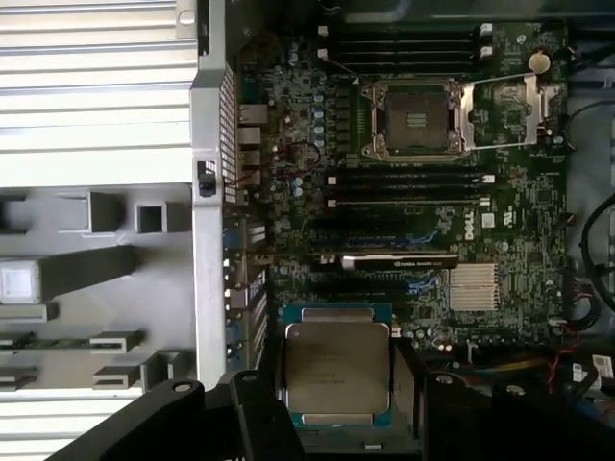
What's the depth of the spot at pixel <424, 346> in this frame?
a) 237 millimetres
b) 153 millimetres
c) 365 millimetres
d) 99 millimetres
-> c)
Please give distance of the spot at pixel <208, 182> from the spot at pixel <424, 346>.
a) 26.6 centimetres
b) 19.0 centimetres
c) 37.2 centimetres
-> a)
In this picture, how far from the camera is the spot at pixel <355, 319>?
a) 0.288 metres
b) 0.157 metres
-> b)
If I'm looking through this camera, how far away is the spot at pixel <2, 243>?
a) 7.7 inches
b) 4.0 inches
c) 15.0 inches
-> c)
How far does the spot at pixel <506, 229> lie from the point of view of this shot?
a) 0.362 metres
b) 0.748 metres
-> a)
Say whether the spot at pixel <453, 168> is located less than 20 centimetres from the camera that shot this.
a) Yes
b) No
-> b)
